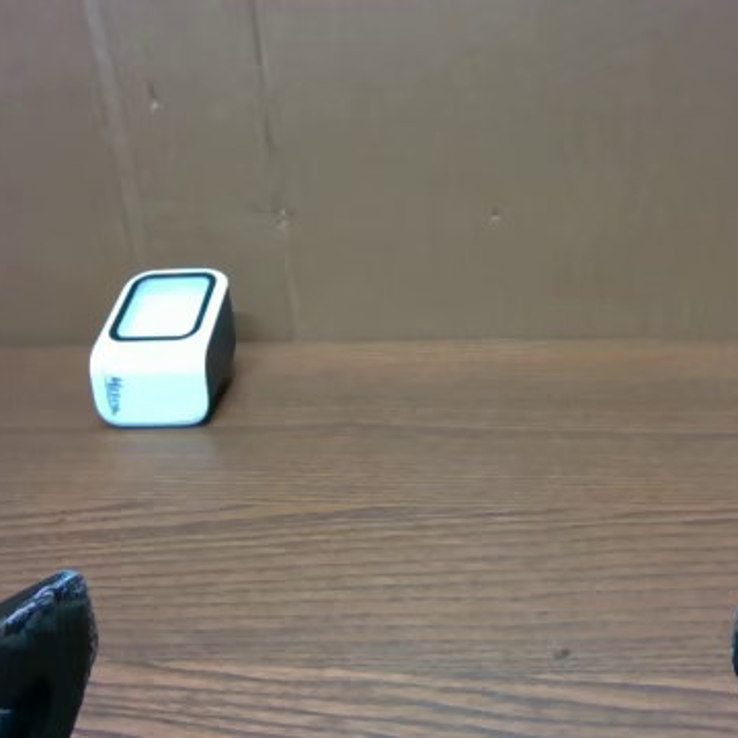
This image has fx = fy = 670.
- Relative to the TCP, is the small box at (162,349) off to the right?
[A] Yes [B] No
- [B]
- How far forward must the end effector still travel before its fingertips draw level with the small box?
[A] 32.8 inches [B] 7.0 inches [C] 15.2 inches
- [C]
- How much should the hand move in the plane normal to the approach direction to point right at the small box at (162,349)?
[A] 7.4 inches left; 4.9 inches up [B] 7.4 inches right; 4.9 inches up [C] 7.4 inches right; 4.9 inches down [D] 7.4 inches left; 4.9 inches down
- [D]
